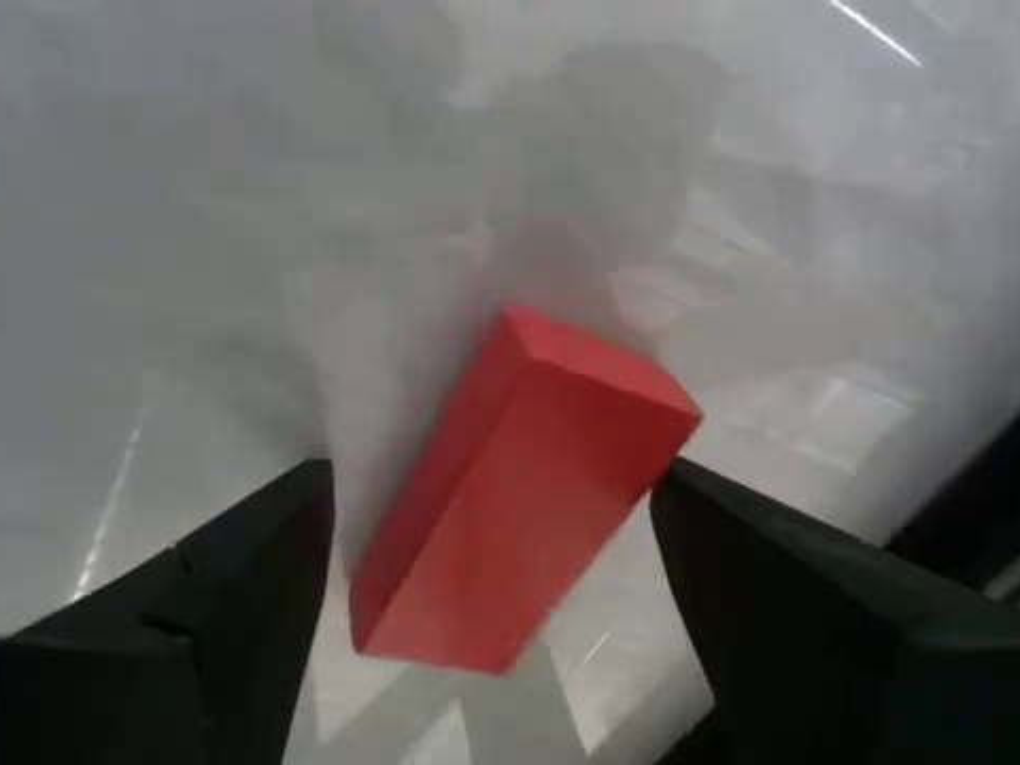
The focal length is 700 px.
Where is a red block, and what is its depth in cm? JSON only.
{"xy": [404, 596], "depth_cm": 11.0}
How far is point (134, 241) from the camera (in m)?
0.094
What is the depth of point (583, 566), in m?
0.113
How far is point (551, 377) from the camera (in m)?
0.093
